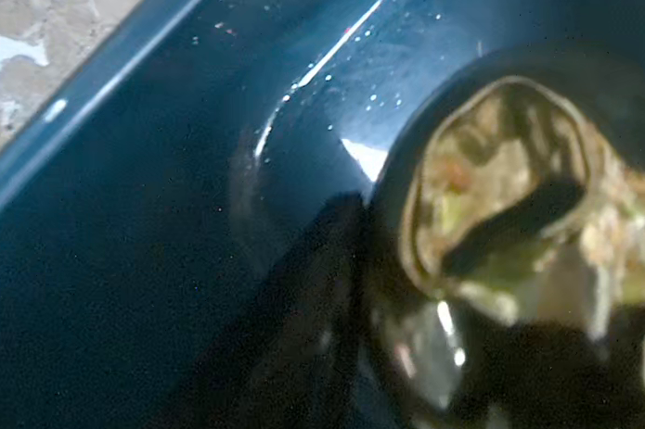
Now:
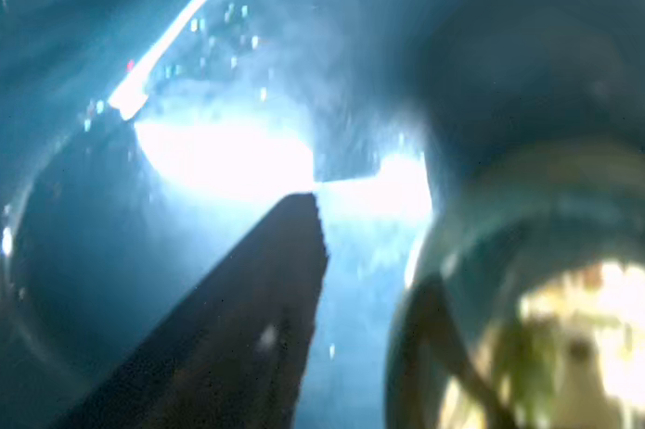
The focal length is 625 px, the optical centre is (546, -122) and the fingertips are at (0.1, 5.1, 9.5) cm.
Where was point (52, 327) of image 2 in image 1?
[281, 213]
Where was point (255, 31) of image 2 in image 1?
[438, 7]
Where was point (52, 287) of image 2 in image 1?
[285, 186]
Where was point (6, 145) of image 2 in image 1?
[260, 82]
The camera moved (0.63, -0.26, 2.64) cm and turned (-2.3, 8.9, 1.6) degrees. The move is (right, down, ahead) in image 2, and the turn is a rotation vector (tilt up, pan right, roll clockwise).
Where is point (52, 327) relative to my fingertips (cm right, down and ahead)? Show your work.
Match in image 1: (281, 213)
Lens distortion: small
Without the rotation = (281, 213) rotated by (2.3, -8.9, -1.6) degrees = (175, 216)
Parallax in x = 175 − 52 = 123 px
Pixels from centre = 175 − 546 = -371 px
Depth = (focal length × move right − pixels from centre × move ahead) / parallax = (625 × 0.63 − (-371) × 2.64) / 123 = (393.75 − (-979.44)) / 123 = 1373.19 / 123 = 11.2 cm
Right of the camera ≈ -8.9 cm
Down from the camera ≈ 7.6 cm
Offset = (right, down, depth) − fingertips = (-8.9, 7.6, 11.2) − (0.1, 5.1, 9.5) = (-9.0, 2.5, 1.7) cm
Would the fingertips close on that exact spot? no
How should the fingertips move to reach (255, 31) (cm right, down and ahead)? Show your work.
Match in image 1: (438, 7)
Lens distortion: small
Without the rotation = (438, 7) rotated by (2.3, -8.9, -1.6) degrees = (339, -10)
Parallax in x = 339 − 255 = 84 px
Pixels from centre = 339 − 546 = -207 px
Depth = (focal length × move right − pixels from centre × move ahead) / parallax = (625 × 0.63 − (-207) × 2.64) / 84 = (393.75 − (-546.48)) / 84 = 940.23 / 84 = 11.2 cm
Right of the camera = (x − centre x) × depth / focal length = (255 − 546) × 11.2 / 625 = -5.2 cm
Down from the camera = (y − centre y) × depth / focal length = (31 − (-122)) × 11.2 / 625 = 2.7 cm
Offset = (right, down, depth) − fingertips = (-5.2, 2.7, 11.2) − (0.1, 5.1, 9.5) = (-5.3, -2.4, 1.7) cm
Would the fingertips close on that exact spot? no
